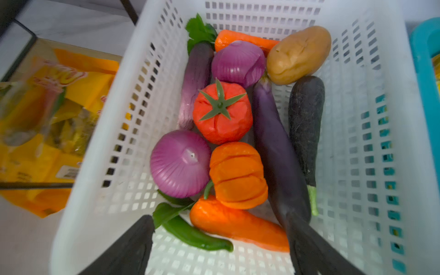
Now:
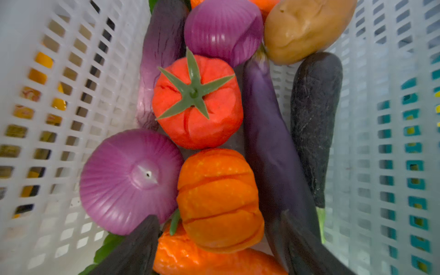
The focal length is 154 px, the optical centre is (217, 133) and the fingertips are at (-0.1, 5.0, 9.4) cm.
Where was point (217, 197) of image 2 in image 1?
[236, 167]
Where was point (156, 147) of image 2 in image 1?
[195, 141]
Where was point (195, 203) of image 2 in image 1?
[222, 170]
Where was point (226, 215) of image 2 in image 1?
[242, 177]
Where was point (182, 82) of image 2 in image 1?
[212, 98]
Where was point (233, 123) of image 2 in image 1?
[246, 124]
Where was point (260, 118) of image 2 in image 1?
[264, 121]
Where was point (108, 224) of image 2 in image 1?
[167, 186]
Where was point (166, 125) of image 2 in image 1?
[202, 126]
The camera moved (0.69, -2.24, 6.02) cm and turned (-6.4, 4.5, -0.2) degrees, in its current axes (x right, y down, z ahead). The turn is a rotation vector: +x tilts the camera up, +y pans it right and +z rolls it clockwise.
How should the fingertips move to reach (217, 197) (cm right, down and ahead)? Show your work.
Match in image 1: (236, 167)
Lens distortion: small
With the camera's turn undone = (236, 167) rotated by (6.4, -4.5, 0.2) degrees = (223, 149)
Shift in y = 149 - 197 = -48 px
Pixels from centre = 149 - 133 = 16 px
Depth = (focal length * move down - pixels from centre * move ahead) / shift = (154 * (-2.24) - 16 * 6.02) / (-48) = (-344.96 - 96.32) / (-48) = -441.28 / (-48) = 9.2 cm
Right of the camera: about 0.0 cm
Down from the camera: about 3.6 cm
Offset = (right, down, depth) - fingertips = (0.0, 3.6, 9.2) - (-0.1, 5.0, 9.4) = (0.1, -1.4, -0.2) cm
Is that point where the fingertips would close? maybe
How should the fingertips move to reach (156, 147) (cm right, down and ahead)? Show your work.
Match in image 1: (195, 141)
Lens distortion: small
With the camera's turn undone = (195, 141) rotated by (6.4, -4.5, 0.2) degrees = (182, 124)
Shift in x = 182 - 156 = 26 px
Pixels from centre = 182 - 217 = -35 px
Depth = (focal length * move right - pixels from centre * move ahead) / shift = (154 * 0.69 - (-35) * 6.02) / 26 = (106.26 - (-210.7)) / 26 = 316.96 / 26 = 12.2 cm
Right of the camera = (x - centre x) * depth / focal length = (156 - 217) * 12.2 / 154 = -4.8 cm
Down from the camera = (y - centre y) * depth / focal length = (147 - 133) * 12.2 / 154 = 1.1 cm
Offset = (right, down, depth) - fingertips = (-4.8, 1.1, 12.2) - (-0.1, 5.0, 9.4) = (-4.7, -3.9, 2.8) cm
Is that point where the fingertips would close? no
